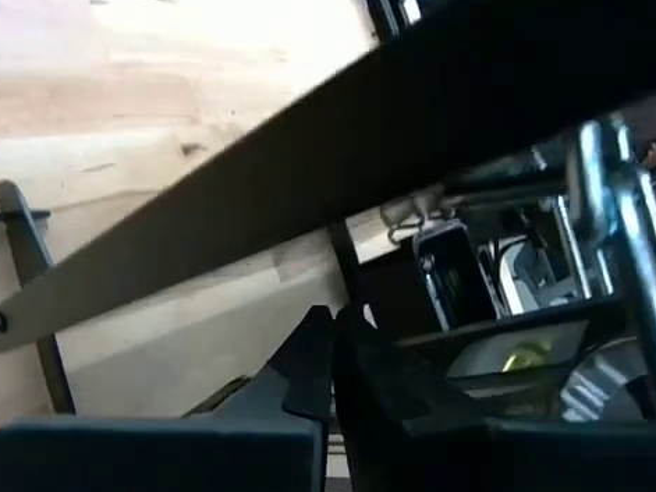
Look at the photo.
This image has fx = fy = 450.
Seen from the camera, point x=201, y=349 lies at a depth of 28.1 cm.
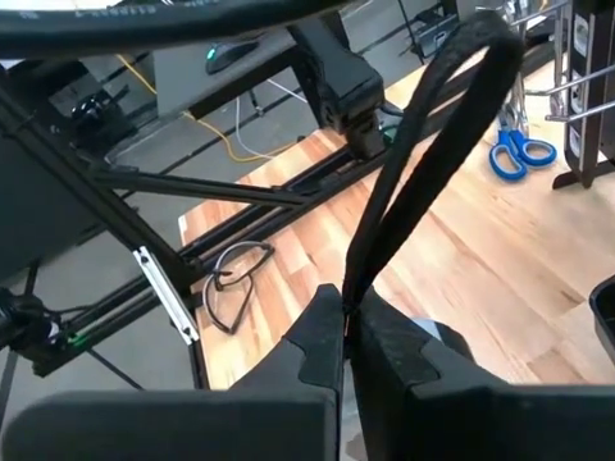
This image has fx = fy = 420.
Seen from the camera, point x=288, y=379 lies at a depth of 6.1 cm.
